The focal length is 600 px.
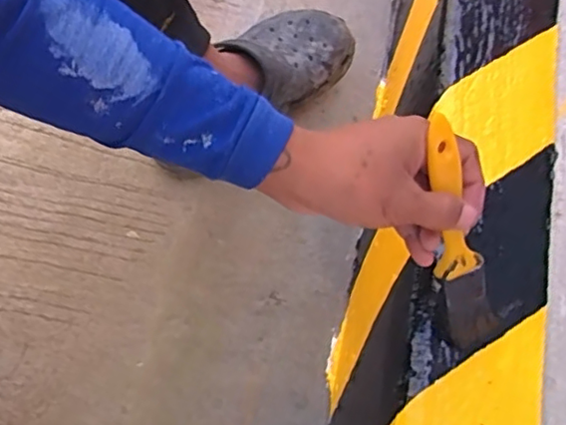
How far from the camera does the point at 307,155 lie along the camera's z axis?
0.36 meters

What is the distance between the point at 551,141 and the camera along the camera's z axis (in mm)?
543

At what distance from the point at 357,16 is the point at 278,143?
1.696ft

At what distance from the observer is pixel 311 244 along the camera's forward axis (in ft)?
2.30

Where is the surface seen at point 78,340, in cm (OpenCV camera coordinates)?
(-21.4, 13.4, 61.7)

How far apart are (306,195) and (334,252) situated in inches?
13.46

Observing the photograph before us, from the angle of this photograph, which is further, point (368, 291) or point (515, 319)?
point (368, 291)

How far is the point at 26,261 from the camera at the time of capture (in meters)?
0.64

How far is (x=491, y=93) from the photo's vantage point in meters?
0.55

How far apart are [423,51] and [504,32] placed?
77mm

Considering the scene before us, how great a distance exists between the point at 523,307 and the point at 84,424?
1.402 ft

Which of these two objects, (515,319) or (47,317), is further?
(47,317)

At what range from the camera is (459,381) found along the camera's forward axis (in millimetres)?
459

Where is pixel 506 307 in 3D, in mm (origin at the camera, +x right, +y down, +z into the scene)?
(176, 75, 483)

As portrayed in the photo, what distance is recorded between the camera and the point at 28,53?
31.1 centimetres

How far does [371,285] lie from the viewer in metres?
0.62

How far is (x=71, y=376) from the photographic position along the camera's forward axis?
60.6 cm

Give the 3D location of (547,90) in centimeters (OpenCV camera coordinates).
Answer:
(24.0, -11.1, 55.8)

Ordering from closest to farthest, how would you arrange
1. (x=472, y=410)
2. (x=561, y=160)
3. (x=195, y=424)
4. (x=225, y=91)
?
1. (x=225, y=91)
2. (x=472, y=410)
3. (x=561, y=160)
4. (x=195, y=424)

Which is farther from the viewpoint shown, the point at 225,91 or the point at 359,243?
the point at 359,243

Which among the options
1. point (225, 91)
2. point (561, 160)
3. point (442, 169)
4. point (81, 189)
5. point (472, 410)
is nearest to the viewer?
point (225, 91)

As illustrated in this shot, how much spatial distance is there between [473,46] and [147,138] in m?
0.35

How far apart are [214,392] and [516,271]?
1.050 feet
